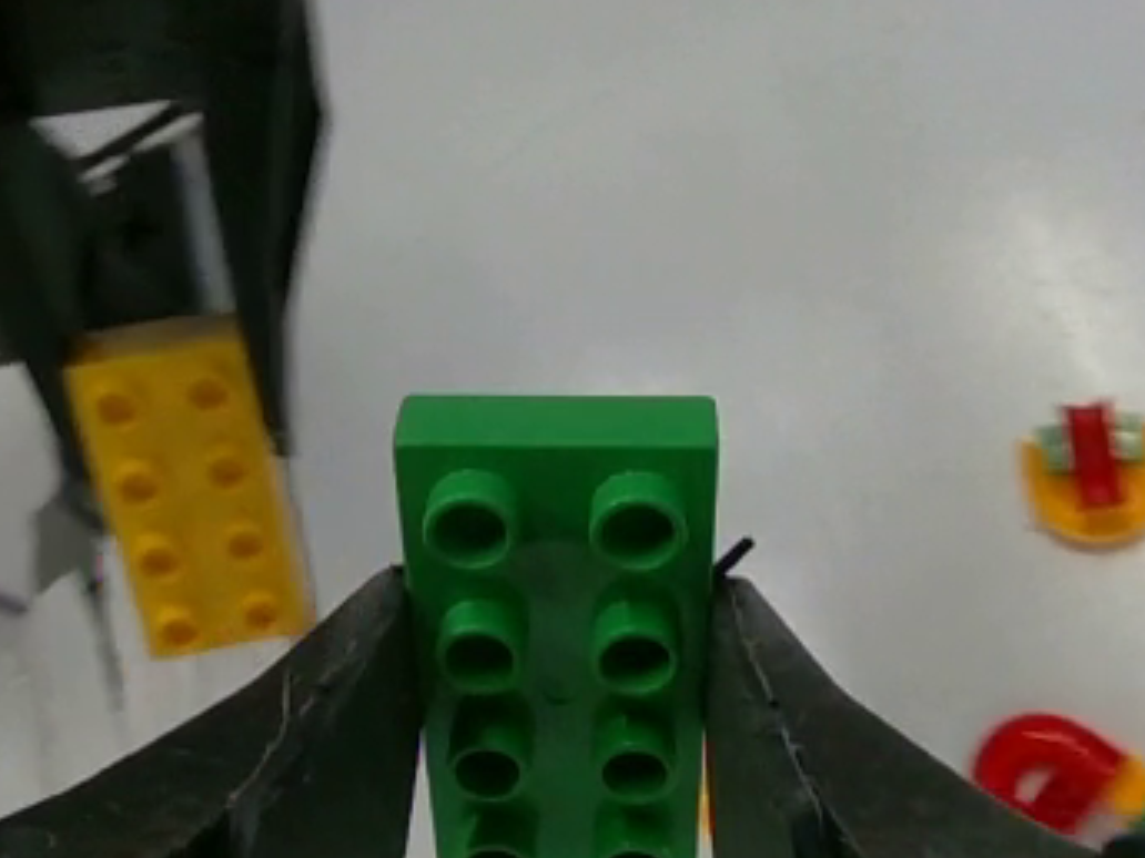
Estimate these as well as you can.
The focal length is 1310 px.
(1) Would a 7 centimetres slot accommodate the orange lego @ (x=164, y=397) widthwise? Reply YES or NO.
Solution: YES
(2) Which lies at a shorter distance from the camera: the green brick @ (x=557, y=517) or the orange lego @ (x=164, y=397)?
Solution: The green brick
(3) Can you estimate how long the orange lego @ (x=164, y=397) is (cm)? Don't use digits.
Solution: Six centimetres
